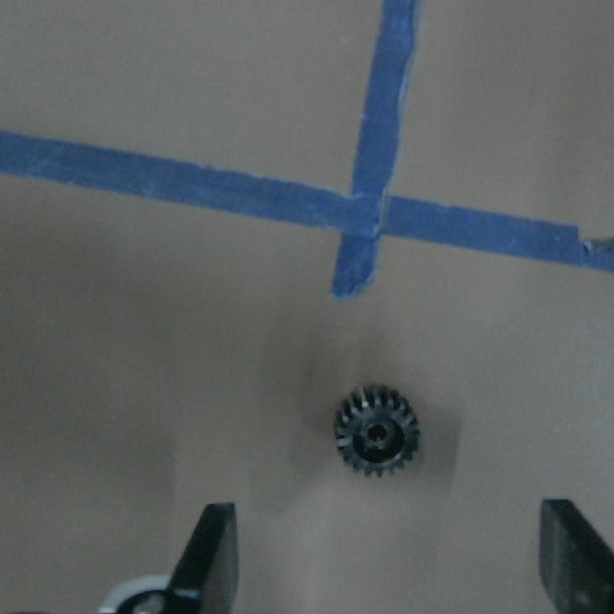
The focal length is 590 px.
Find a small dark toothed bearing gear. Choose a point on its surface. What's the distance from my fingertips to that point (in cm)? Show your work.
Where the fingertips would meet: at (385, 522), depth ≈ 16.0 cm
Small dark toothed bearing gear: at (377, 425), depth ≈ 15.3 cm
Forward = object depth − fingertip depth = 15.3 − 16.0 = -0.7 cm
Right of the fingertips ≈ -0.3 cm
Down from the fingertips ≈ -2.8 cm
Straight-line distance = √(forward² + right² + down²) = √((-0.7)² + (-0.3)² + (-2.8)²) = 2.9 cm
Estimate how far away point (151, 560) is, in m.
0.168
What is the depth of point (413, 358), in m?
0.157
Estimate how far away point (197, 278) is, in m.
0.149
